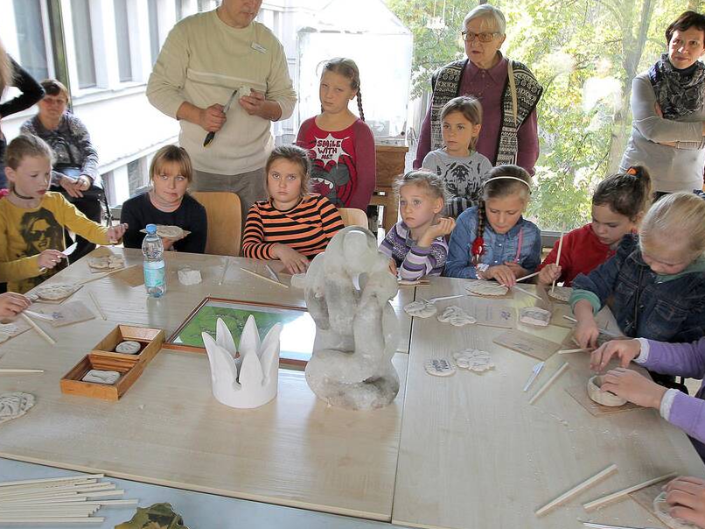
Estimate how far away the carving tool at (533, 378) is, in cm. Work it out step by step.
Edges: (542, 361), (523, 391)
Actual size across the view ≈ 10.4 cm
Apparent size = √((542 − 523)² + (391 − 361)²) = 36 px
Focal length ≈ 560 px
Depth = focal length × actual size ÷ apparent size = 560 × 10.4 ÷ 36 = 161.8 cm
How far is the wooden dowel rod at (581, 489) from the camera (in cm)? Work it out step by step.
Edges: (535, 515), (617, 466)
Actual size across the view ≈ 20.5 cm
Apparent size = √((617 − 535)² + (515 − 466)²) = 96 px
Depth = focal length × actual size ÷ apparent size = 560 × 20.5 ÷ 96 = 119.6 cm
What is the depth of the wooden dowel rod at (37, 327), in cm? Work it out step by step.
Edges: (22, 312), (53, 344)
Actual size across the view ≈ 14.1 cm
Apparent size = √((53 − 22)² + (344 − 312)²) = 45 px
Depth = focal length × actual size ÷ apparent size = 560 × 14.1 ÷ 45 = 175.5 cm
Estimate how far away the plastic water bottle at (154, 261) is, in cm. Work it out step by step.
Edges: (151, 224), (156, 297)
Actual size across the view ≈ 27.1 cm
Apparent size = √((156 − 151)² + (297 − 224)²) = 73 px
Depth = focal length × actual size ÷ apparent size = 560 × 27.1 ÷ 73 = 207.9 cm
